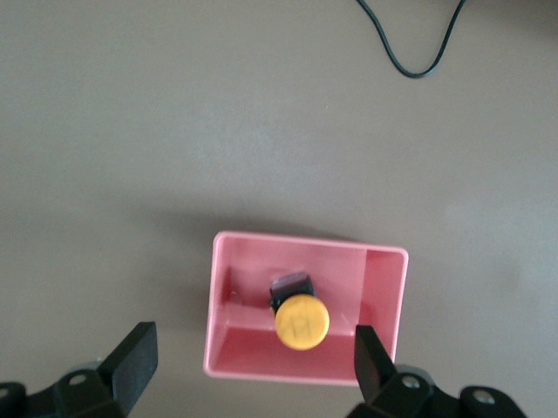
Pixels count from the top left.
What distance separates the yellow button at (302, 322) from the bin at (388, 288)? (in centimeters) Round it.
Around 8 cm.

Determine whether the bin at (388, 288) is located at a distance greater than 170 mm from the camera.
Yes.

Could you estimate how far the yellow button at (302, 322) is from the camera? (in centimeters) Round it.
Around 24 cm.

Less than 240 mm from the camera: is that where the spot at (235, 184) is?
No.

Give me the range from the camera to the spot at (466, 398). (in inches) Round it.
Around 4 in.

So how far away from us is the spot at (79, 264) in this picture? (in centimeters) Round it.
Around 30 cm.

